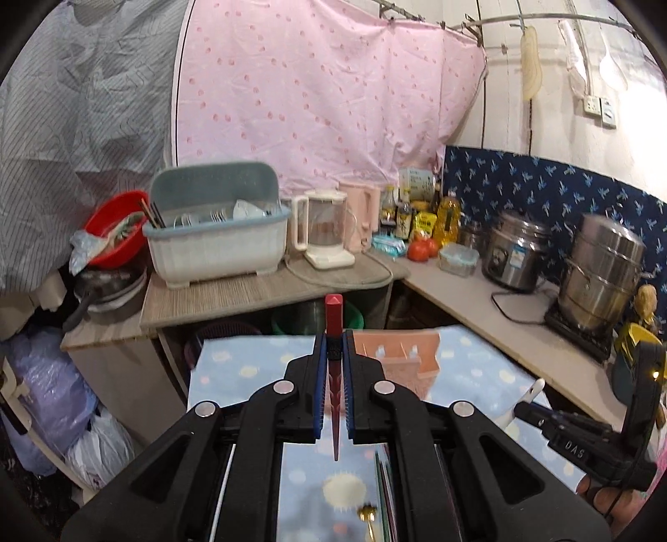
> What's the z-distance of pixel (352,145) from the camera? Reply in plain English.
Close to 37.4 inches.
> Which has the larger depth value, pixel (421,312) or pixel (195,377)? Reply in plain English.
Pixel (421,312) is the more distant one.
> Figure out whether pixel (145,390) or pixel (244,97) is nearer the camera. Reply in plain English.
Should be pixel (145,390).
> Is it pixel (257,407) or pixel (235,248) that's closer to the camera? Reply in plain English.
pixel (257,407)
